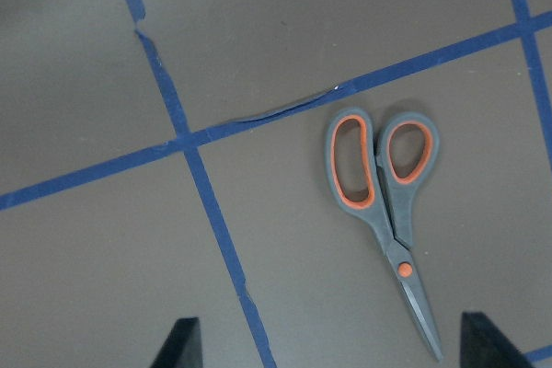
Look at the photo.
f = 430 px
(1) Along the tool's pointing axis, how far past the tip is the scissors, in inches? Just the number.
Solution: 5.4
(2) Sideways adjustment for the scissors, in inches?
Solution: right by 2.0
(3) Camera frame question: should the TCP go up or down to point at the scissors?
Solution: up
